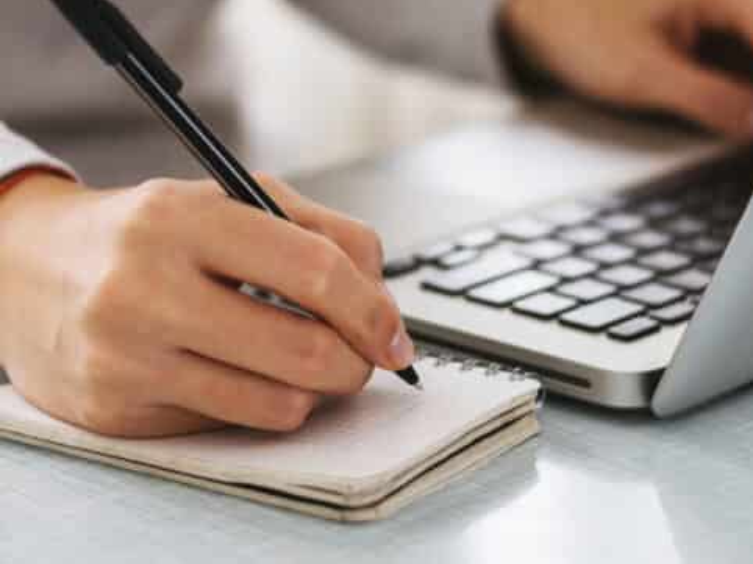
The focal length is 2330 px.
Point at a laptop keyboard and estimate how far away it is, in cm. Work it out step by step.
Pixel: (600, 253)
Opposite edges: (388, 275), (738, 219)
Span in pixels = sqrt((738 - 388)**2 + (275 - 219)**2) = 354 px
True span ~ 11.0 cm
Distance from the camera = focal length * true span / span in pixels = 2330 * 11.0 / 354 = 72.4 cm
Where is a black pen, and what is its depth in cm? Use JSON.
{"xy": [155, 86], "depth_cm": 62.8}
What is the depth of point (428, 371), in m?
0.637
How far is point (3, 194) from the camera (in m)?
0.678
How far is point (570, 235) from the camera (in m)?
0.752
